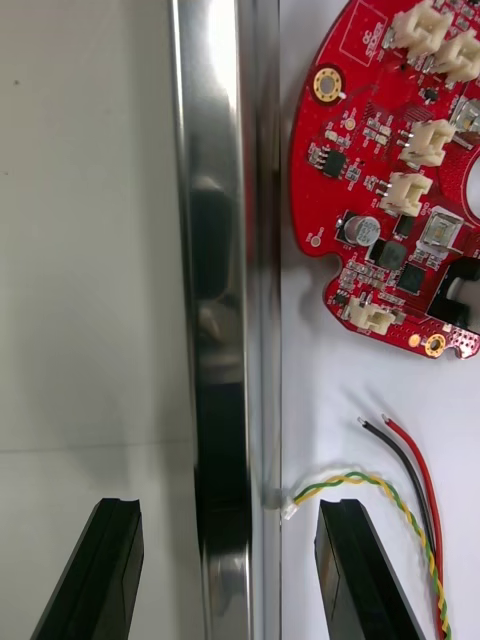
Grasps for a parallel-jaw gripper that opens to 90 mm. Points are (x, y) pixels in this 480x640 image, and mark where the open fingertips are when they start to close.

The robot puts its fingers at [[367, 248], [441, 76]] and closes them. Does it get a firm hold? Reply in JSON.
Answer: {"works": false, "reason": "blocked"}

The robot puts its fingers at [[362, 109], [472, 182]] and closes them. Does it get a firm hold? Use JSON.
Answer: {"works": true}

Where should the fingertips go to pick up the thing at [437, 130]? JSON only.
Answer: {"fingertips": [[358, 142], [458, 196]]}

